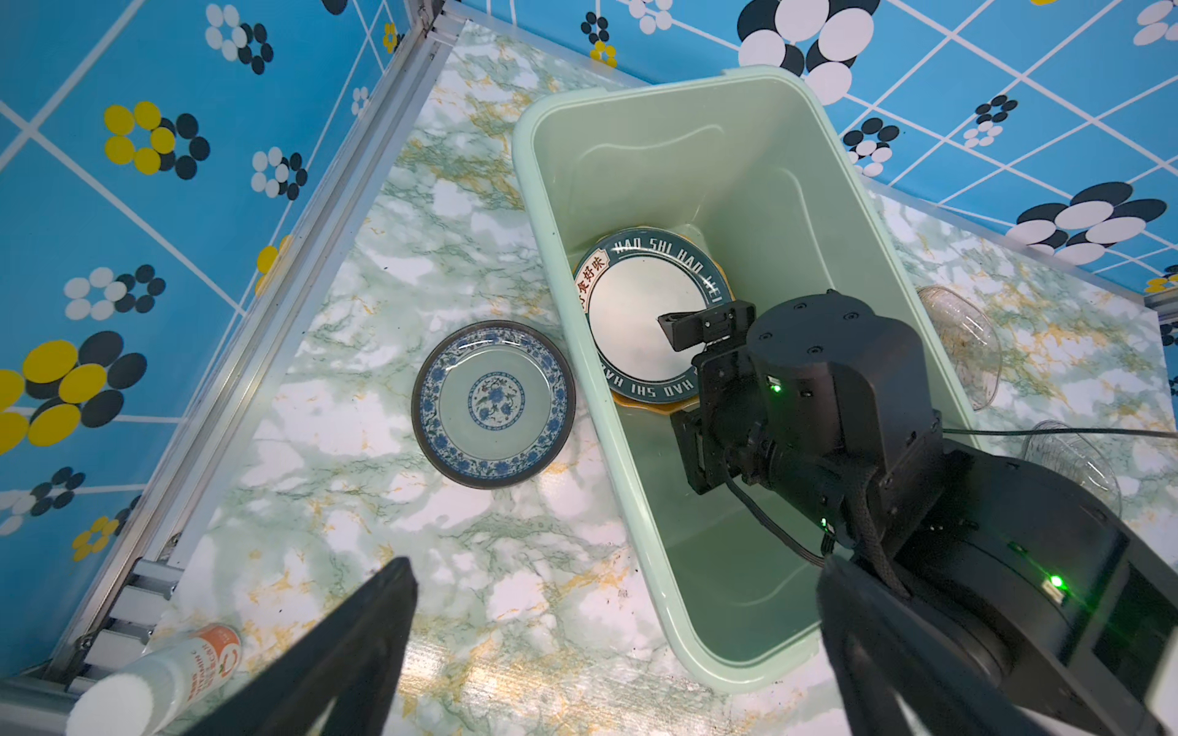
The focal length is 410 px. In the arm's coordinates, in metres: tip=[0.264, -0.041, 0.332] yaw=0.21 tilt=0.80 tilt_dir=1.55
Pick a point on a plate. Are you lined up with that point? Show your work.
Plate: at (492, 389)
Where the gripper would land if lowered vertically: (530, 506)
Offset right in the image ≈ -0.042 m
Offset up in the image ≈ 0.103 m
Image right, in the arm's axes = (cos(yaw), sin(yaw)) = (cos(0.21), sin(0.21)) = (0.978, 0.208)
Image up, in the arm's axes = (-sin(yaw), cos(yaw)) = (-0.208, 0.978)
Move = offset right × image right + offset up × image up = -0.042 × (0.978, 0.208) + 0.103 × (-0.208, 0.978) = (-0.062, 0.092) m
Goal = tip + move = (0.264, -0.041) + (-0.062, 0.092) = (0.202, 0.051) m
Length of the move = √((-0.062)² + 0.092²) = 0.111 m
Lined up (within 0.02 m)? 0.111 ≥ 0.02, so no
